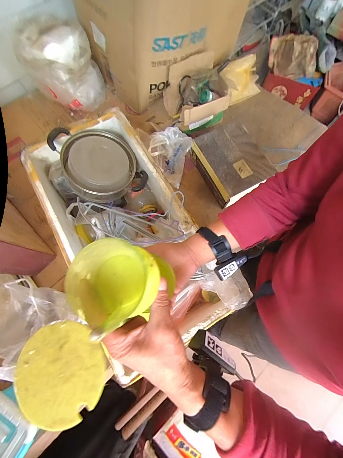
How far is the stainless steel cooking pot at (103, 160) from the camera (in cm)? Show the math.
Edge pixels: (49, 133), (145, 186)
Actual size ≈ 39.3 cm
Apparent size = √((145 - 49)² + (186 - 133)²) = 110 px
Focal length ≈ 190 px
Distance from the camera = focal length · actual size / apparent size = 190 · 39.3 / 110 = 67.9 cm
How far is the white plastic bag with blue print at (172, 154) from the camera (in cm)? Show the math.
Edge pixels: (175, 126), (175, 188)
Actual size ≈ 28.0 cm
Apparent size = 188 - 126 = 62 px
Distance from the camera = focal length · actual size / apparent size = 190 · 28.0 / 62 = 85.8 cm
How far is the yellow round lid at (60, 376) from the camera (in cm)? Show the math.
Edge pixels: (62, 321), (62, 431)
Actual size ≈ 9.8 cm
Apparent size = 431 - 321 = 110 px
Distance from the camera = focal length · actual size / apparent size = 190 · 9.8 / 110 = 16.9 cm
